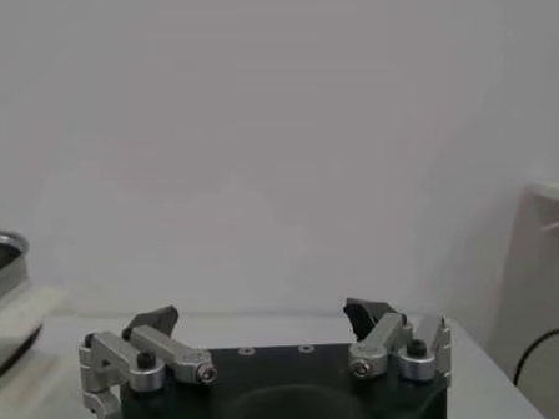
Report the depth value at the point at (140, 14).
59.8 cm
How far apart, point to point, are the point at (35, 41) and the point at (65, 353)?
47.7 cm
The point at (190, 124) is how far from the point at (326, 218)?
26.8 cm
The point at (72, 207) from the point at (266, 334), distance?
38.5 cm
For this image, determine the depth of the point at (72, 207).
66.5 cm
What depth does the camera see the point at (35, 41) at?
59.7 cm
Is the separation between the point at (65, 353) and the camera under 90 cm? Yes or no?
yes
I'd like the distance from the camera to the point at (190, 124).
64.4 cm
